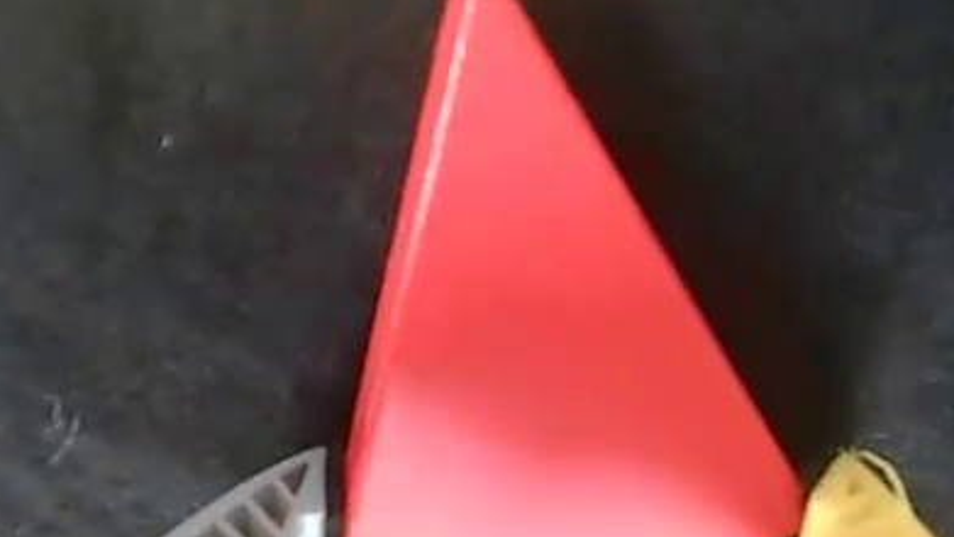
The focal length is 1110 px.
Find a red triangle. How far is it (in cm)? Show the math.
Pixel: (564, 460)
Endpoints: (366, 362), (776, 449)
Span in pixels = sqrt((776 - 366)^2 + (449 - 362)^2) = 419 px
Real span: about 4.4 cm
Distance from the camera = focal length * real span / span in pixels = 1110 * 4.4 / 419 = 11.7 cm
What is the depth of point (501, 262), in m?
0.109
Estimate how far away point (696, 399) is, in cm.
11.4
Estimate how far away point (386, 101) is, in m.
0.108
